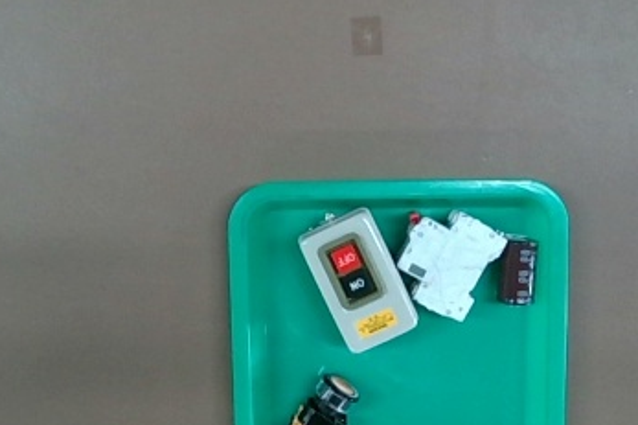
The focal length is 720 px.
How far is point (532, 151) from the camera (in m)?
0.570
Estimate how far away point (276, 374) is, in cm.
58.5
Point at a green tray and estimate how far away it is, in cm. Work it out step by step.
Pixel: (460, 411)
Endpoints: (234, 383), (565, 383)
Size in pixels = 565 - 234 = 331 px
True size ≈ 26.3 cm
Distance = focal length × true size / size in pixels = 720 × 26.3 / 331 = 57.2 cm
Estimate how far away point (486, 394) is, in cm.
59.1
